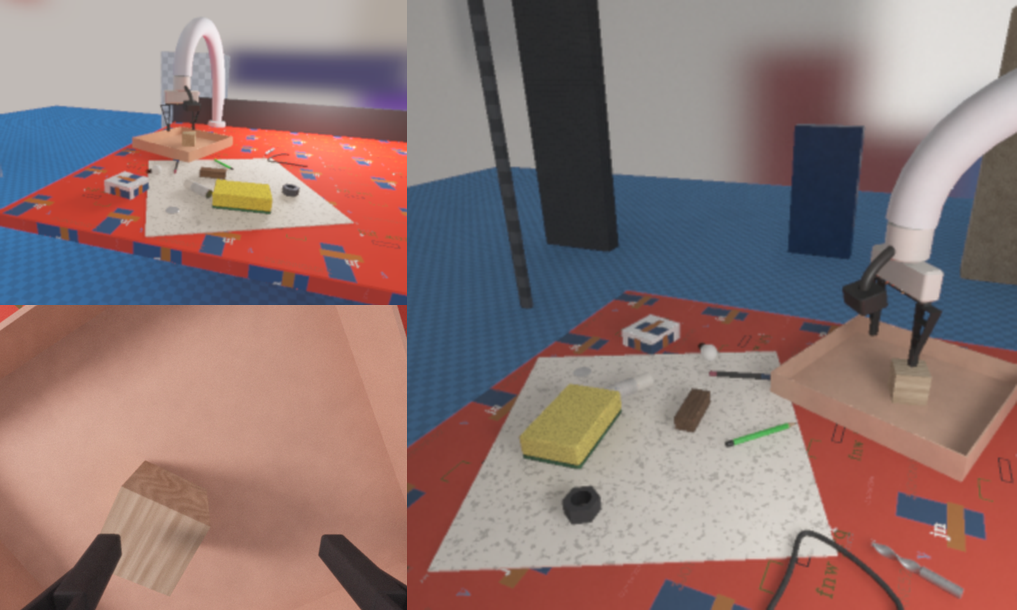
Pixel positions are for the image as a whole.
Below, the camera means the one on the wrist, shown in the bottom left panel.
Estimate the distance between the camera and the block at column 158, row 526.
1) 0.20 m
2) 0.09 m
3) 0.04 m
2)
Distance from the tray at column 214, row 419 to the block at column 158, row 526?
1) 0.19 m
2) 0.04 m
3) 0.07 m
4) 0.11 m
3)
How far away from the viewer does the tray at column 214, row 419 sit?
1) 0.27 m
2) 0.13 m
2)
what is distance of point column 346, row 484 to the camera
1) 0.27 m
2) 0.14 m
2)
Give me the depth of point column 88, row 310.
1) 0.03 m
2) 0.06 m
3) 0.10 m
3)
